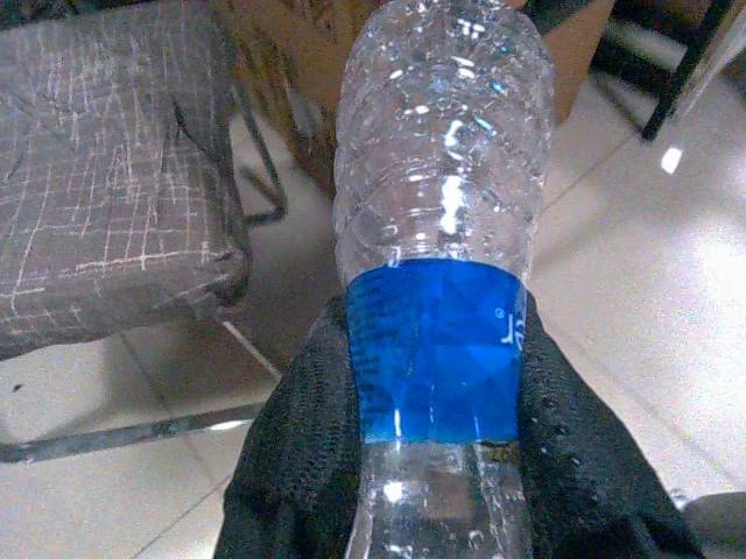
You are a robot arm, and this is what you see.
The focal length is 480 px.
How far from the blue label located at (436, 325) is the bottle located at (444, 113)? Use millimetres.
40
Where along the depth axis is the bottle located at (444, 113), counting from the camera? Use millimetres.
85
